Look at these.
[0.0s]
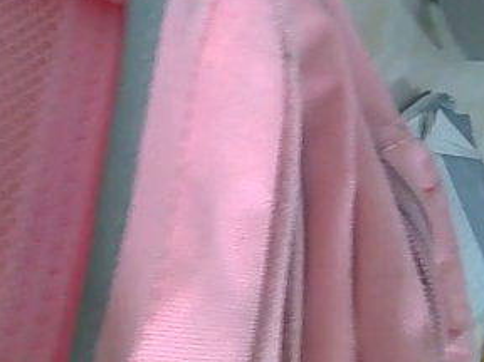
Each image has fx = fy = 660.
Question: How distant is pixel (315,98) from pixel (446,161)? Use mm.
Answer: Around 130 millimeters

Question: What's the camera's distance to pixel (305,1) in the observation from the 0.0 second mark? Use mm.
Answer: Around 177 millimeters

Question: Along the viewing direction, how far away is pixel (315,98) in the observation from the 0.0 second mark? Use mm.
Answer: Around 171 millimeters

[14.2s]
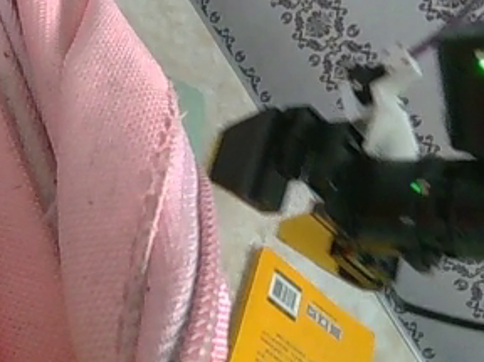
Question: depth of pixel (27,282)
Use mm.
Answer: Around 98 millimeters

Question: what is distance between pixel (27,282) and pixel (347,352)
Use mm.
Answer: Around 549 millimeters

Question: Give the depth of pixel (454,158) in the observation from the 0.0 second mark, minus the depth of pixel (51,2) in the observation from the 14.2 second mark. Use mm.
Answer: 179 millimeters

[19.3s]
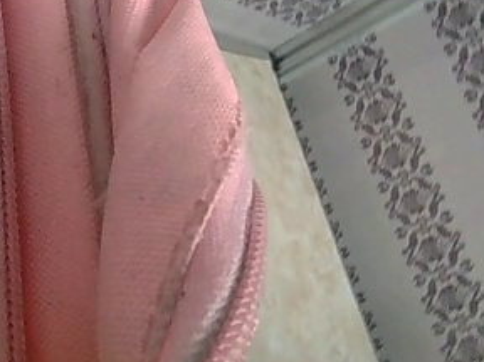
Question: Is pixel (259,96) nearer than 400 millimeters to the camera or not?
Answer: No

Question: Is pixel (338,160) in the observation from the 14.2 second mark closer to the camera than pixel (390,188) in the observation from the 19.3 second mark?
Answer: Yes

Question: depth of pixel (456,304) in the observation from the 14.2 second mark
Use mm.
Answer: Around 775 millimeters

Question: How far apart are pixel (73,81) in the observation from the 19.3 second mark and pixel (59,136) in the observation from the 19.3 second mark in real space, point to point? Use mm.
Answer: Around 9 millimeters

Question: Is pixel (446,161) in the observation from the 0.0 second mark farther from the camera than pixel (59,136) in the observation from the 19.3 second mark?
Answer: Yes

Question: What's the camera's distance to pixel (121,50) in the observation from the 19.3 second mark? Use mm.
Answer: Around 96 millimeters

